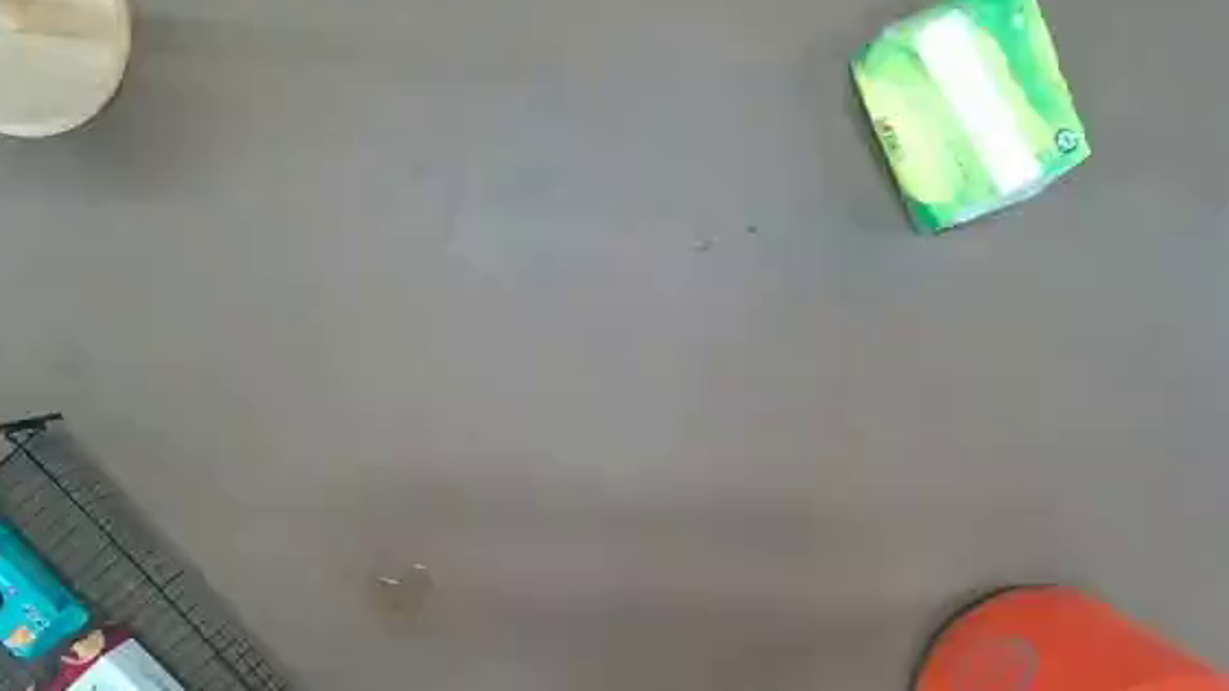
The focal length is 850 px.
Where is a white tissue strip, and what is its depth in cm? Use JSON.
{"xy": [945, 42], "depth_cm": 51.9}
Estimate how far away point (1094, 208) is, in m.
0.591
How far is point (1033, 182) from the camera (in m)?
0.528
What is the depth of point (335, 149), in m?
0.594
